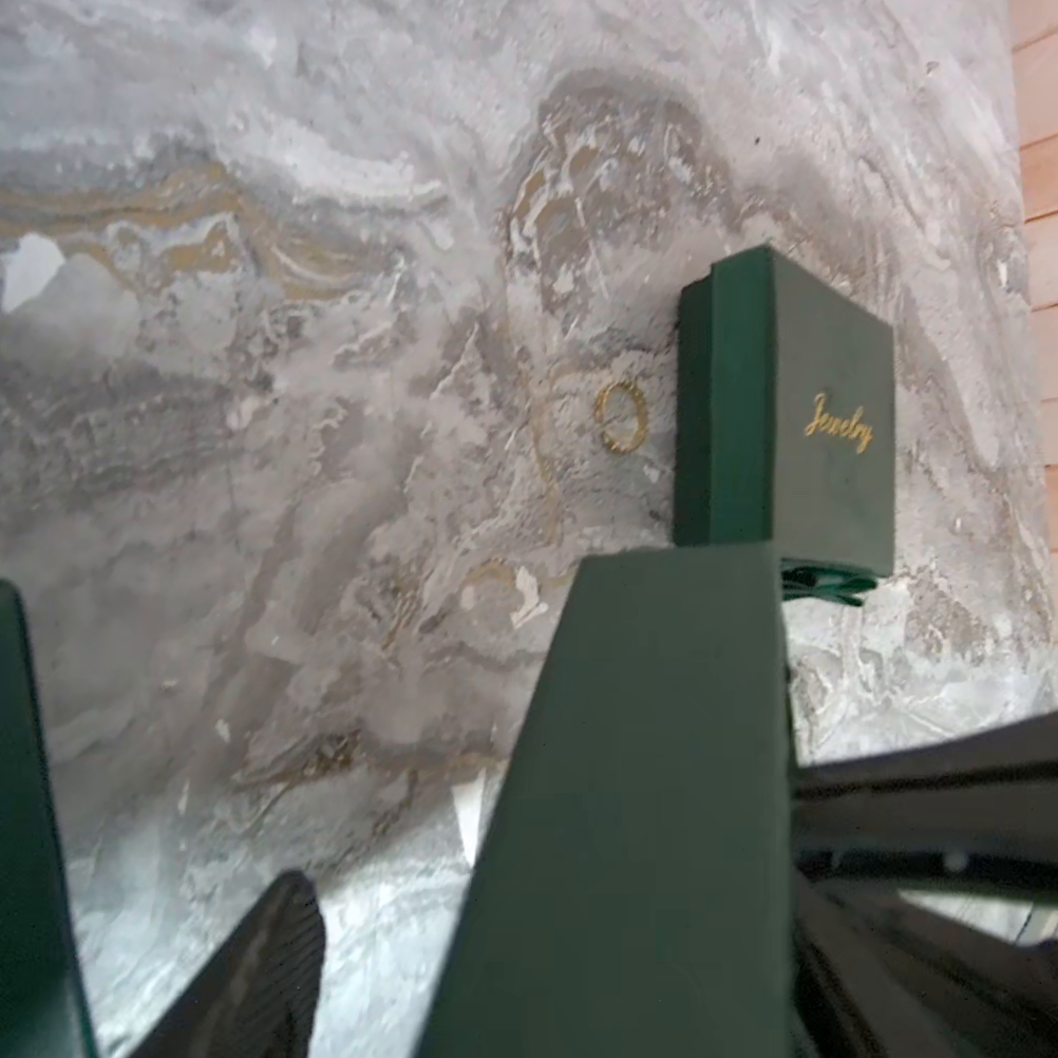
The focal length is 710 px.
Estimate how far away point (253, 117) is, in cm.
13.7
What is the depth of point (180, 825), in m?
0.123
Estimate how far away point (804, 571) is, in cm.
21.4
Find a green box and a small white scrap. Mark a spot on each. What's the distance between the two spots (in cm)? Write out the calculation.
Green box: at (782, 442), depth ≈ 19.8 cm
Small white scrap: at (37, 258), depth ≈ 11.3 cm
Difference across the image ≈ 14.9 cm
Depth difference = 19.8 - 11.3 = 8.5 cm
Distance = √(difference across the image² + depth difference²) = √(14.9² + 8.5²) = 17.2 cm
